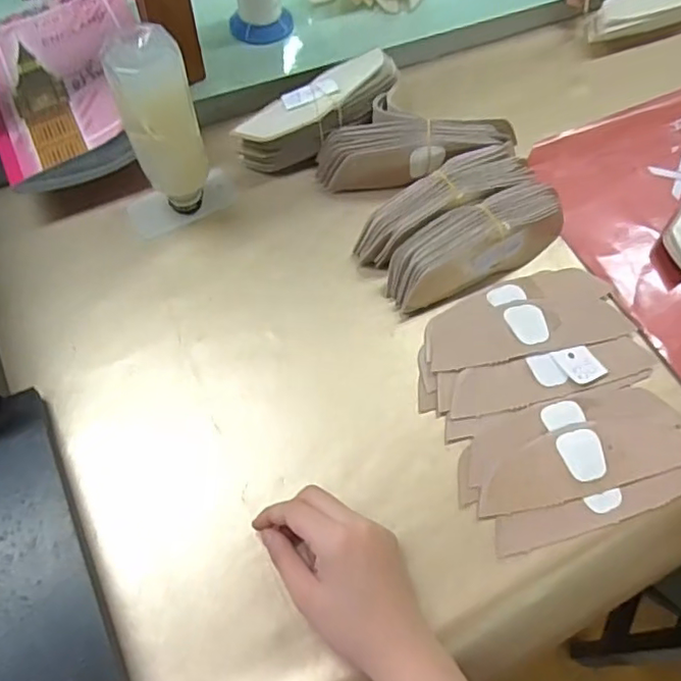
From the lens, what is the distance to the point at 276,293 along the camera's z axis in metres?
0.54

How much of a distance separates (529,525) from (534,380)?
0.11 meters

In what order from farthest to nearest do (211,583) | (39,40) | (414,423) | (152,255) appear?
(39,40), (152,255), (414,423), (211,583)

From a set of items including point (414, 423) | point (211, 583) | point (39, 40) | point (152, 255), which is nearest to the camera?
point (211, 583)

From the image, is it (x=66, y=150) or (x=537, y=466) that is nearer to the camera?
(x=537, y=466)

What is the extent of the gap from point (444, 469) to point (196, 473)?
0.19 m

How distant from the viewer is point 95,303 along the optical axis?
1.698 feet

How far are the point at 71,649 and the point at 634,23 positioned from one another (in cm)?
79.8

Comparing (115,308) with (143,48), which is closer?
(143,48)

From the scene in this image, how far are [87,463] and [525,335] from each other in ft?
1.19

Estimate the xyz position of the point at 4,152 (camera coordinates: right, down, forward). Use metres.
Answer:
(-0.297, -0.166, 0.535)

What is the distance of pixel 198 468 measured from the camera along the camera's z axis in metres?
0.46

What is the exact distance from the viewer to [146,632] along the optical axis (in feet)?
1.35

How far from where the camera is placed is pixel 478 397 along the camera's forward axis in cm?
48.6

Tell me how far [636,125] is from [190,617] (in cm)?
62.1

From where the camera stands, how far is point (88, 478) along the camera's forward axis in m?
0.46

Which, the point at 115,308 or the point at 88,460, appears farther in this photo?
the point at 115,308

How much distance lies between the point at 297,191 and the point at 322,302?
12.4 cm

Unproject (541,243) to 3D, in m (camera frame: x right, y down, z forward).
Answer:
(0.188, -0.091, 0.564)

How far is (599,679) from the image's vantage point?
99.0cm

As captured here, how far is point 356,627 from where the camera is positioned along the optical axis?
366 millimetres

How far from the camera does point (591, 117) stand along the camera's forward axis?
0.64 meters

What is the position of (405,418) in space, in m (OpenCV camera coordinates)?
(0.052, 0.062, 0.485)
